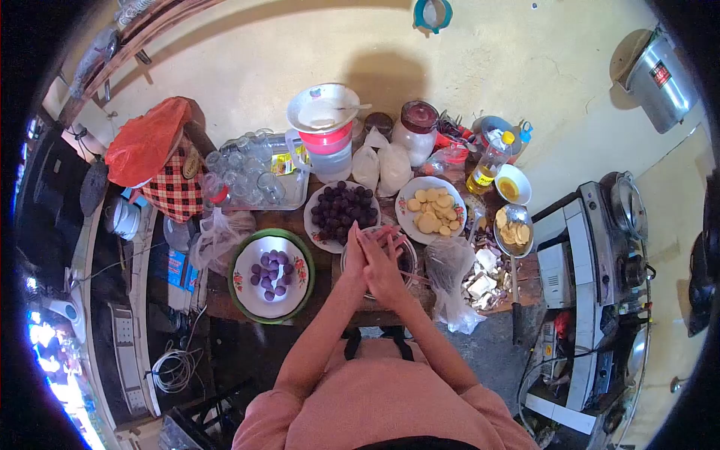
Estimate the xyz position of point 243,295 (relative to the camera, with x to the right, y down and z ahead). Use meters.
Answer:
(-0.328, 0.180, 0.519)

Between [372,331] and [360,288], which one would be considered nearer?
[360,288]

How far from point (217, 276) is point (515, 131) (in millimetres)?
1599

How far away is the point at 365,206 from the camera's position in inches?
24.61

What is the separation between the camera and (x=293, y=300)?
0.54 meters

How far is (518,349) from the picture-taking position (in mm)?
1246

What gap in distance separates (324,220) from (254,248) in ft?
0.69

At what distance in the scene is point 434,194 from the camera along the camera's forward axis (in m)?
0.65

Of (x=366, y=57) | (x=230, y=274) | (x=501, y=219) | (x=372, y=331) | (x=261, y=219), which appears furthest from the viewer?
(x=372, y=331)

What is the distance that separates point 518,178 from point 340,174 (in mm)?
609

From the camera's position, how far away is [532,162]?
81.4 centimetres

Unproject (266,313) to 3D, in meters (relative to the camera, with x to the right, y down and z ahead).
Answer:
(-0.258, 0.218, 0.510)

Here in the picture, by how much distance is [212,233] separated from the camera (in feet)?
1.71

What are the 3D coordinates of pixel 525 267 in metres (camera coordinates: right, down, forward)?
(0.518, 0.139, 0.633)

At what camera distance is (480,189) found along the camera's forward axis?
2.214 ft

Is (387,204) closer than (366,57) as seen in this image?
No

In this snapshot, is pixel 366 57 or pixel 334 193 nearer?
pixel 366 57

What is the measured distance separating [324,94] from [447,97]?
0.35 m

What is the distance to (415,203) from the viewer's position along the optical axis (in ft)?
2.19

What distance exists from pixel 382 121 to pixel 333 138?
20.5 centimetres

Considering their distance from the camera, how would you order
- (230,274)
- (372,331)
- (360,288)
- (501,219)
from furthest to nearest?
(372,331) > (501,219) > (230,274) > (360,288)

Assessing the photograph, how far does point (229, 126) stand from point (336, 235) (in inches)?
22.51

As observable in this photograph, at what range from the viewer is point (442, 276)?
0.56 m
